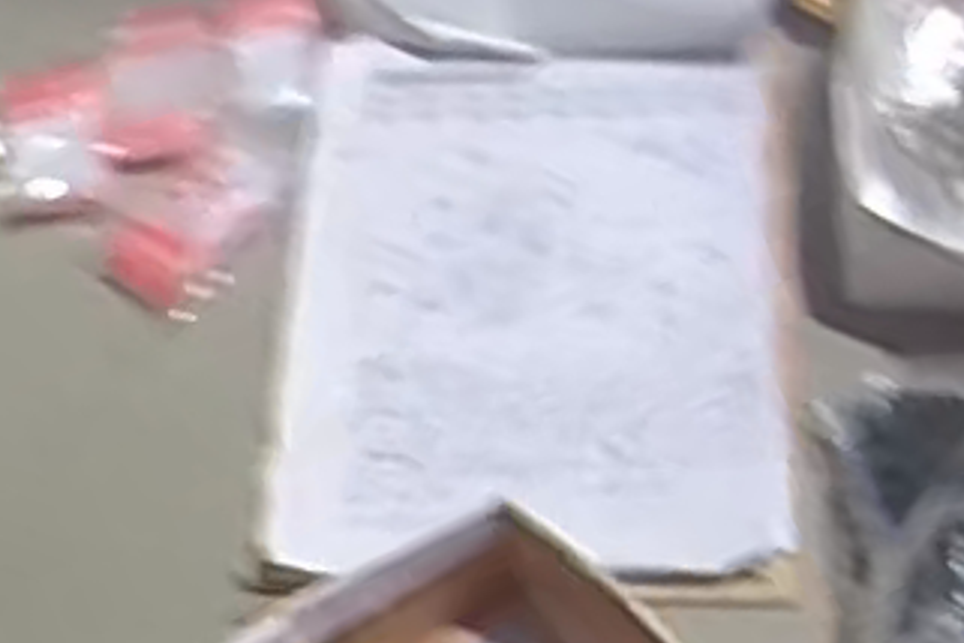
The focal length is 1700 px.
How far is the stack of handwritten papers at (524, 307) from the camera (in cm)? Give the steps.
Opposite edges: (279, 307), (773, 311)
True size ~ 22.1 cm
Apparent size = sqrt((773 - 279)**2 + (311 - 307)**2) = 494 px
Depth = focal length * true size / apparent size = 1700 * 22.1 / 494 = 76.1 cm
